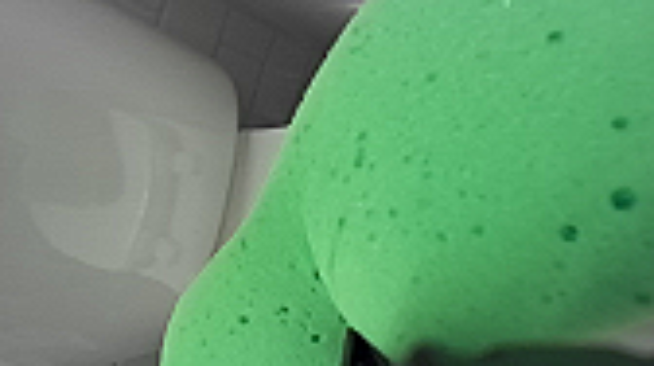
Operator: Determine whether the spot at <223, 200> or the spot at <44, 103> is closer to the camera.
Robot: The spot at <44, 103>.
Operator: depth of the spot at <270, 157> relative to the spot at <114, 169>, how much more
(in centimeters)
Robot: 6 centimetres.
Operator: Camera-to-spot at <169, 204> range in centimeters?
Robot: 31 centimetres.
Operator: Along the viewing direction, how far away is the spot at <126, 177> in centimeters?
Robot: 29 centimetres.
Operator: How much distance separates the camera from the spot at <188, 130> in centimeters?
Robot: 32 centimetres.
Operator: How far is it from the spot at <169, 204> over to the spot at <114, 169> in centimeters?
Robot: 5 centimetres.
Operator: What distance separates the spot at <126, 177> from the spot at <223, 200> in centimeters?
Robot: 9 centimetres.
